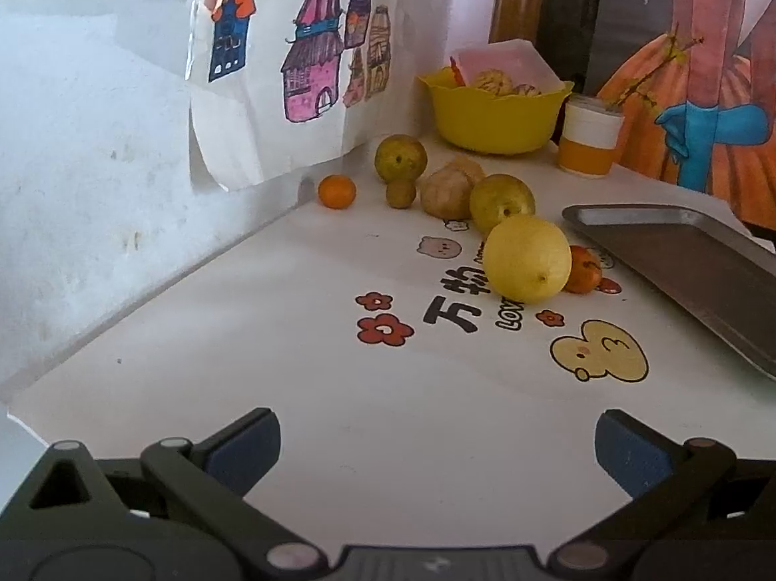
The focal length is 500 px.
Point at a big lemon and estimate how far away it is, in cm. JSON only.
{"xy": [527, 253], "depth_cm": 28.8}
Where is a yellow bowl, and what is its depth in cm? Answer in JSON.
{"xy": [479, 121], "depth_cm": 60.3}
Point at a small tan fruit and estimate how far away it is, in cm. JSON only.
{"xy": [398, 190], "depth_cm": 42.8}
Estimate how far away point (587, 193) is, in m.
0.57
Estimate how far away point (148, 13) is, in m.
0.19
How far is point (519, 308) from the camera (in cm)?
30.8
